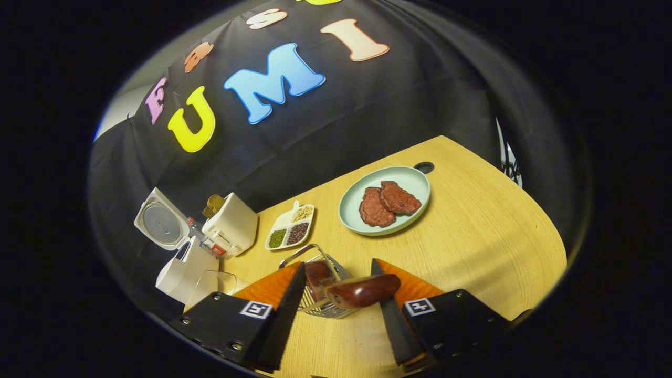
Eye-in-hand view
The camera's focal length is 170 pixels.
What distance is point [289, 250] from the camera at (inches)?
14.7 inches.

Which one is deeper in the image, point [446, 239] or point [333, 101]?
Point [333, 101].

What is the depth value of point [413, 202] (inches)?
10.8 inches.

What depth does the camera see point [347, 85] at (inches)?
18.0 inches.

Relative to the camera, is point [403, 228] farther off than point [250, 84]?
No.

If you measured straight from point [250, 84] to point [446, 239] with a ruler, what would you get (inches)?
30.0 inches.

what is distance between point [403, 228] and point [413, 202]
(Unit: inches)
2.1 inches.

